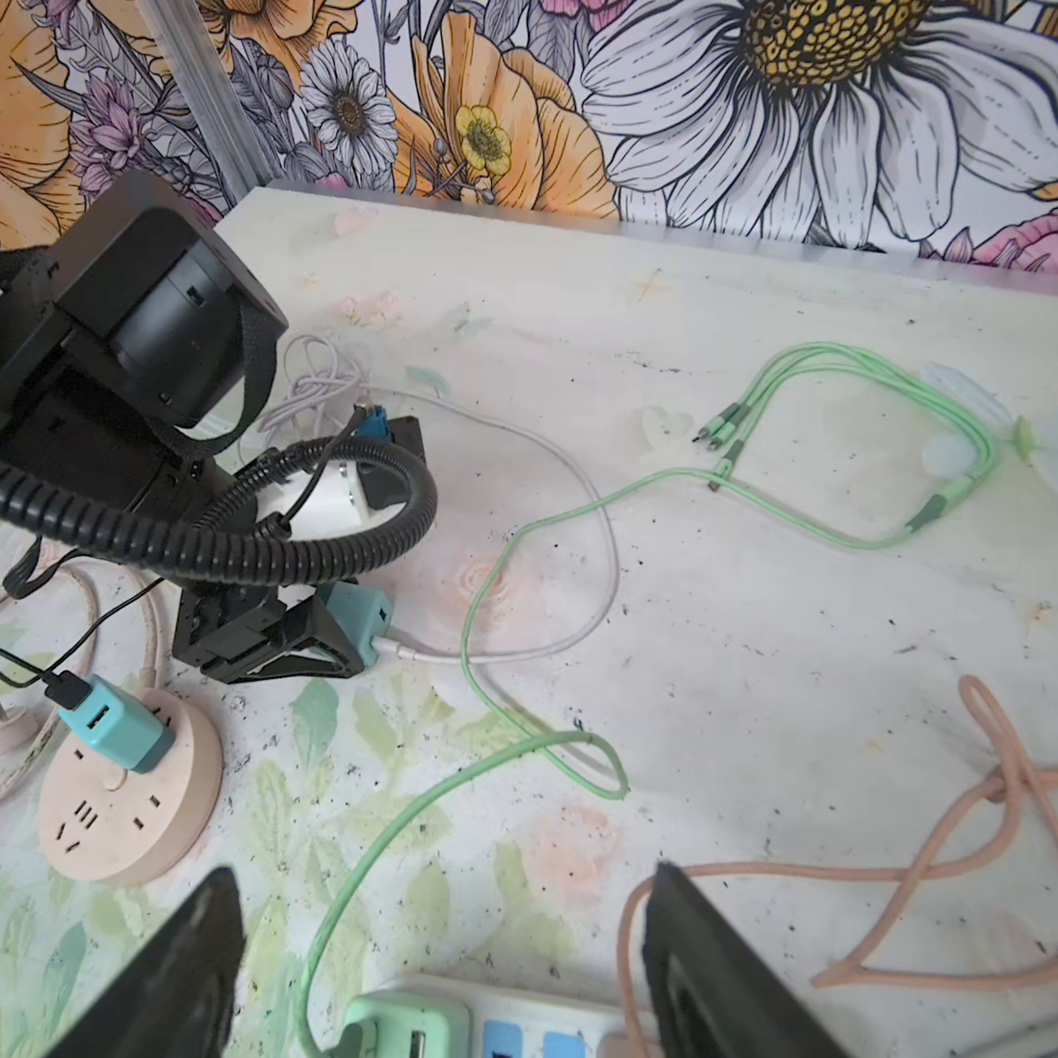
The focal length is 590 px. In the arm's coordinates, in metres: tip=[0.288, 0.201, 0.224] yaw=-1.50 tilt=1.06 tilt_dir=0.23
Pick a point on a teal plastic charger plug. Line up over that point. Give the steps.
Teal plastic charger plug: at (397, 1023)
Spot straight below the gripper: (562, 940)
Offset right in the picture ≈ -0.054 m
Offset up in the picture ≈ -0.024 m
Picture right, in the arm's axes = (cos(yaw), sin(yaw)) = (cos(-1.50), sin(-1.50)) = (0.071, -0.997)
Picture up, in the arm's axes = (-sin(yaw), cos(yaw)) = (0.997, 0.071)
Move = offset right * picture right + offset up * picture up = -0.054 * (0.071, -0.997) + (-0.024) * (0.997, 0.071) = (-0.028, 0.052) m
New position = tip + move = (0.288, 0.201) + (-0.028, 0.052) = (0.260, 0.253) m
Distance to move = sqrt((-0.028)^2 + 0.052^2) = 0.059 m
Lined up already (within 0.02 m)? 0.059 >= 0.02, so no
